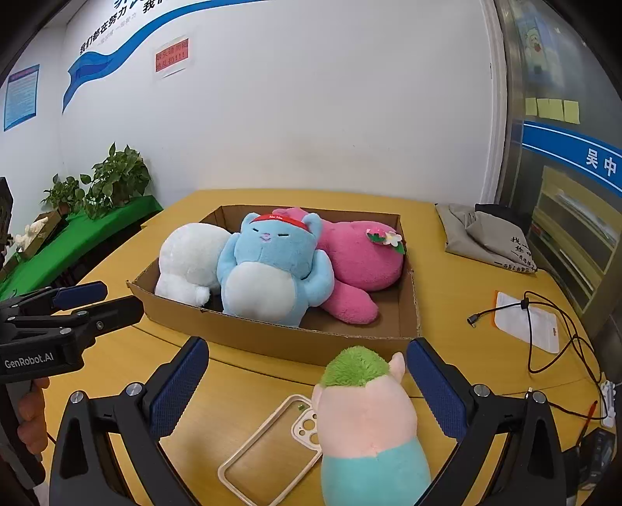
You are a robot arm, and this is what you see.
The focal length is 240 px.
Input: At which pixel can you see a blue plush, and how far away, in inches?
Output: column 268, row 273, 11.8 inches
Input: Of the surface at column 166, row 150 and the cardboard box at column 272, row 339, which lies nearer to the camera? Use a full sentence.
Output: The surface at column 166, row 150 and the cardboard box at column 272, row 339 differ in depth, and the closer of them is the cardboard box at column 272, row 339.
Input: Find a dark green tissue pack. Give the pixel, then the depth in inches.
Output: I can't tell, because I don't see any dark green tissue pack.
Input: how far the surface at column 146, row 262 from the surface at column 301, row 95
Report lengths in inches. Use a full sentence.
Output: The direct distance between the surface at column 146, row 262 and the surface at column 301, row 95 works out to 29.7 inches.
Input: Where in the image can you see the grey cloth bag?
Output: column 490, row 238
